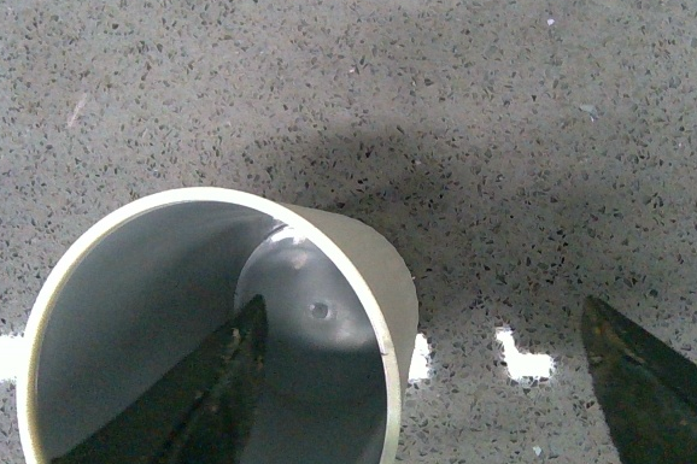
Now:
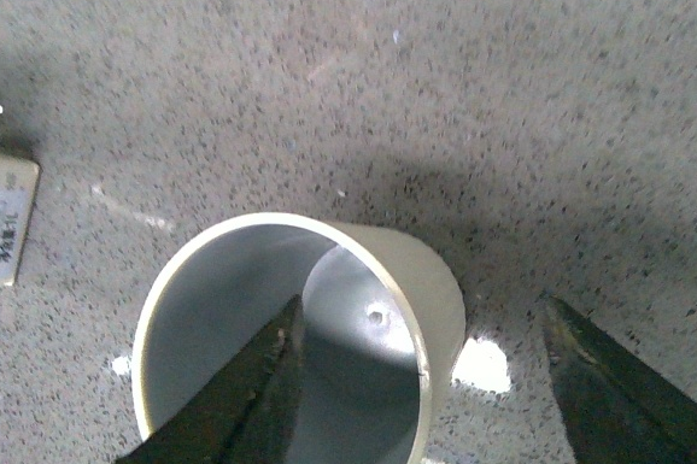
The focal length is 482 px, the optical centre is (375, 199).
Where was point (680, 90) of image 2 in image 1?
[175, 40]
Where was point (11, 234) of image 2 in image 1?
out of view
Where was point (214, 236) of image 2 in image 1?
moved
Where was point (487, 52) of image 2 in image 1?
[21, 49]
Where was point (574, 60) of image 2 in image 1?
[91, 37]
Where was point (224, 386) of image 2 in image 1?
on the gripper
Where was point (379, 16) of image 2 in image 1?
out of view
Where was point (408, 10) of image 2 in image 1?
out of view
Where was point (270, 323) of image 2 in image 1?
on the gripper
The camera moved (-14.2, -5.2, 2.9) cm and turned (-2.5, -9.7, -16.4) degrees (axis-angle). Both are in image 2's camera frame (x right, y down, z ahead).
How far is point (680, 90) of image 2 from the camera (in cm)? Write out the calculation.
Same point in image 1: (175, 40)
Lens distortion: small
Without the rotation = (175, 40) rotated by (2.5, 9.7, 16.4) degrees = (315, -13)
Parallax in x = 315 − 680 = -365 px
Pixels from centre = 315 − 375 = -60 px
Depth = (focal length × move right − pixels from centre × move ahead) / parallax = (482 × (-14.2) − (-60) × 2.9) / (-365) = (-6844.4 − (-174)) / (-365) = -6670.4 / (-365) = 18.3 cm
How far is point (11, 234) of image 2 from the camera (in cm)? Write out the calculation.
Same point in image 1: out of view, so can't triangulate
Depth by eye ≈ 26.2 cm
